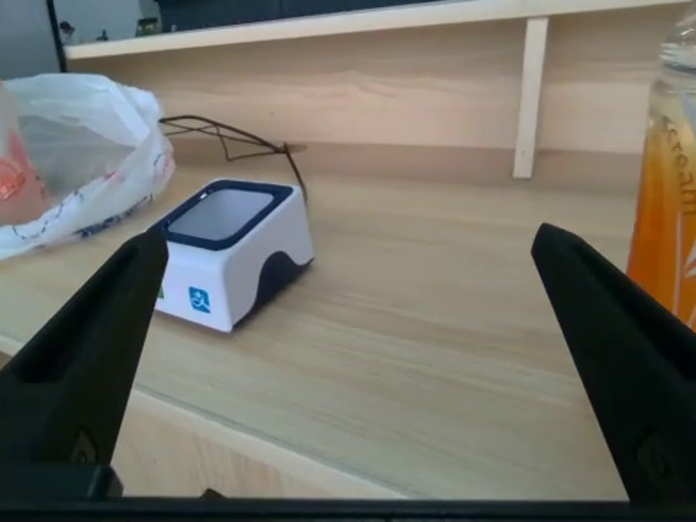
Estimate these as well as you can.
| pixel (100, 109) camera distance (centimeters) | 61.0 |
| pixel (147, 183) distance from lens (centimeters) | 53.5 |
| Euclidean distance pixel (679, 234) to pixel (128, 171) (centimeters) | 50.6 |
